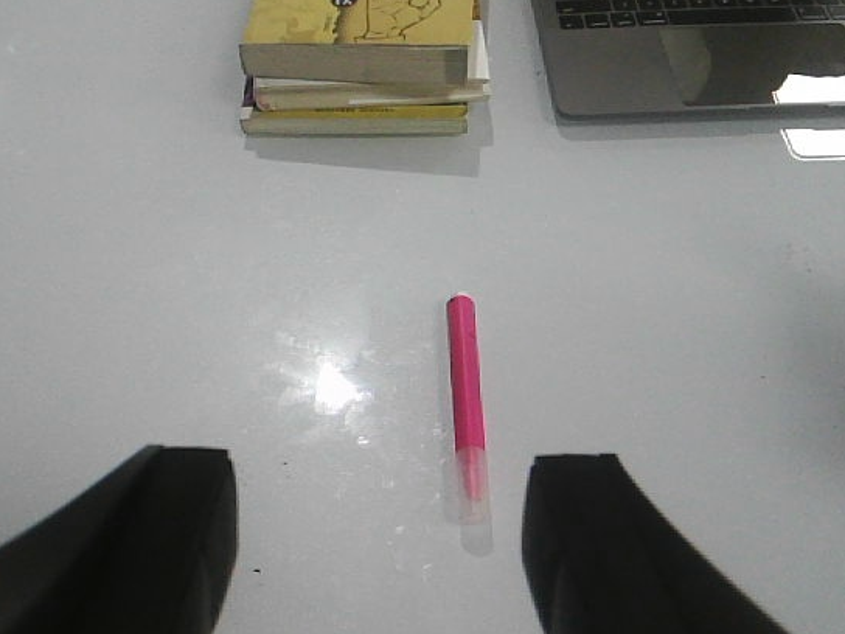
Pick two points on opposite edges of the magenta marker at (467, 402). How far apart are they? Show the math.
True size: about 12.4 cm
Edges: (460, 294), (475, 522)
Apparent size = sqrt((475 - 460)^2 + (522 - 294)^2) = 228 px
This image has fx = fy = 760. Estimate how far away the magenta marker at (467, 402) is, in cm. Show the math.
Distance from the camera = focal length * true size / apparent size = 760 * 12.4 / 228 = 41.3 cm
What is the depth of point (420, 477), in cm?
38.4
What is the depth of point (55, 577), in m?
0.08
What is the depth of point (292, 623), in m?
0.35
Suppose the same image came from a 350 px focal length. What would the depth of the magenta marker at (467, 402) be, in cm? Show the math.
Distance from the camera = focal length * true size / apparent size = 350 * 12.4 / 228 = 19.0 cm
